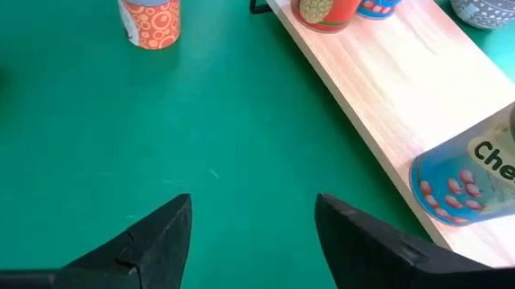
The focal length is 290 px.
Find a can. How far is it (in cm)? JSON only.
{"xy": [466, 171], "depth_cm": 19.6}
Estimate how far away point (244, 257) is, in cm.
25.0
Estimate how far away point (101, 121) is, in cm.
28.2
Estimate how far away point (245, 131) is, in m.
0.298
